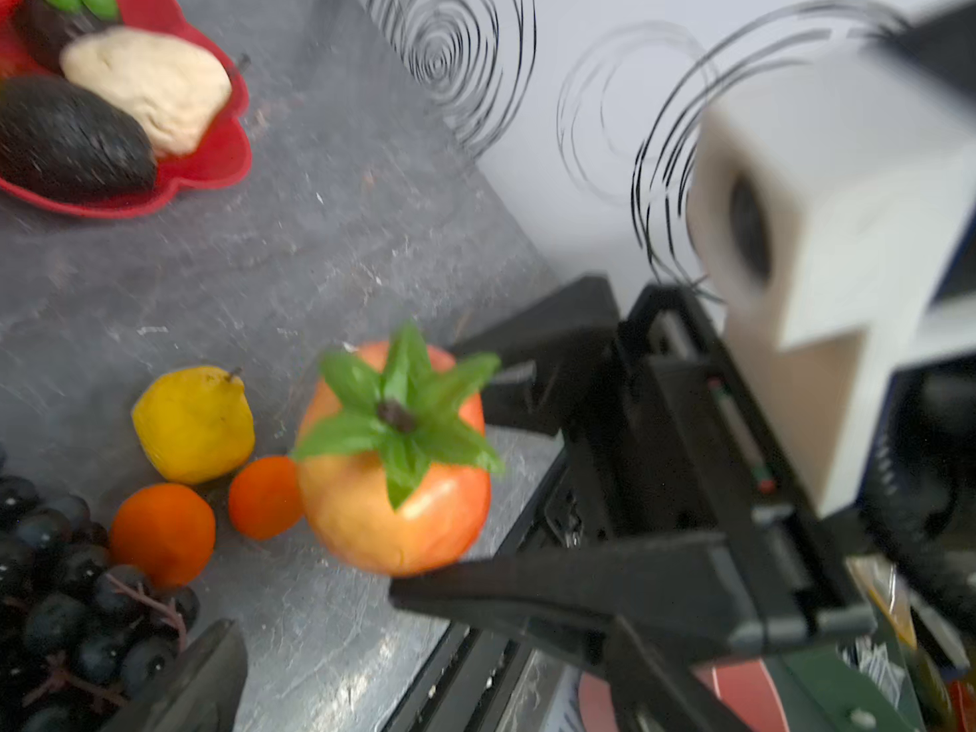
> Suppose the picture were reflected as in a mirror. Where would the wrinkled lemon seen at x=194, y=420 sit relative to the gripper, left or right? Answer in JSON.
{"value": "right"}
> If the camera had to face the wrinkled lemon squarely, which way would it rotate, left or right? Answer in JSON.
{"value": "left"}
